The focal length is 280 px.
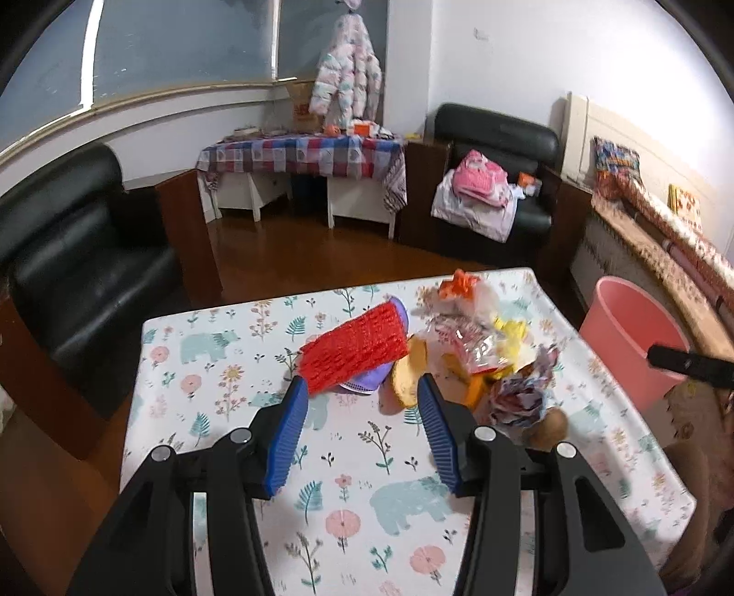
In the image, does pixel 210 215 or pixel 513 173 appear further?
pixel 210 215

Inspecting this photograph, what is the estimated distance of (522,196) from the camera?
1.151m

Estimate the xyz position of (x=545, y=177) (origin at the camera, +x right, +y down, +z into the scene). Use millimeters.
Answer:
(964, -714, 1158)

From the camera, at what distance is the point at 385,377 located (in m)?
0.238

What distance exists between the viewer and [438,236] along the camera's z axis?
133.7cm

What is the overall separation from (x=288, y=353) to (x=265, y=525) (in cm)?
16.0

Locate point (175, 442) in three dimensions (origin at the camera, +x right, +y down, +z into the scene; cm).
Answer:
(-15.8, 10.9, 17.8)

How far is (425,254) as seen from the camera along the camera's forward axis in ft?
4.589

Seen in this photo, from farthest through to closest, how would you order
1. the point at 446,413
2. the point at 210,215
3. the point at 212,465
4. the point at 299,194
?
1. the point at 299,194
2. the point at 210,215
3. the point at 446,413
4. the point at 212,465

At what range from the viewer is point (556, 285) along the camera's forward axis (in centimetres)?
123.3

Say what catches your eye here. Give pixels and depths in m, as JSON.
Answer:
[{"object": "table", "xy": [349, 459], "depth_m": 0.189}, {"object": "wrappers", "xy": [477, 344], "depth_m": 0.214}]

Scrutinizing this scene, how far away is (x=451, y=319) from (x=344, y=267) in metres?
1.087

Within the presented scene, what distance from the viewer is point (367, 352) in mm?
201

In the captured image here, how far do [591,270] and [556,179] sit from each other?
465 millimetres

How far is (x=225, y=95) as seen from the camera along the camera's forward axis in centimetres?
131.4

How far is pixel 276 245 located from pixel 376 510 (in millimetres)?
1457

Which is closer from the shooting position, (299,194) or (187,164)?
(187,164)

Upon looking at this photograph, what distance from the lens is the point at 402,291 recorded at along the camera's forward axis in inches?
12.87
